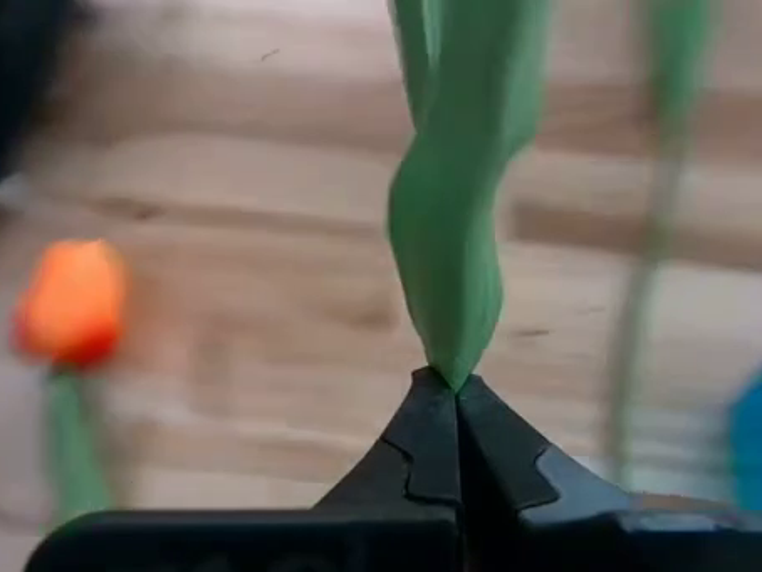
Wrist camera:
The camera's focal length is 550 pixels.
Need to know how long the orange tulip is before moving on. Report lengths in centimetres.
4.2
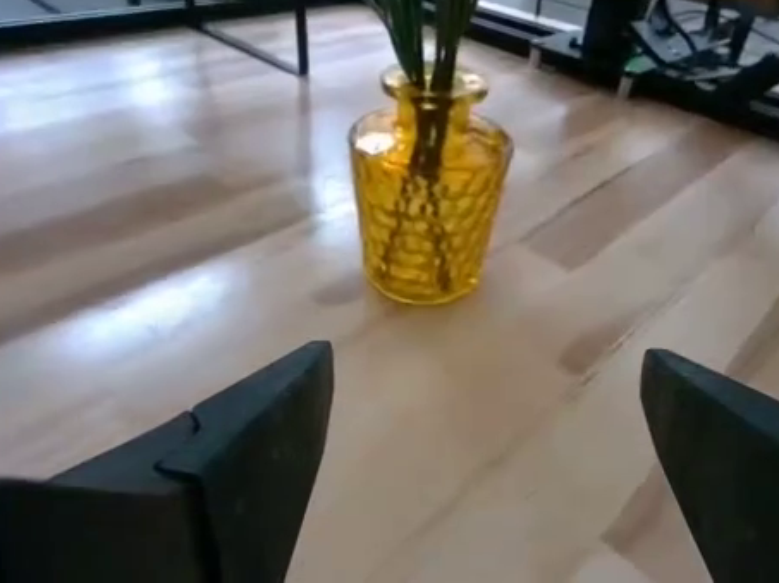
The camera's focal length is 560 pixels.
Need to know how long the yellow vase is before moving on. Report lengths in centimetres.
9.7
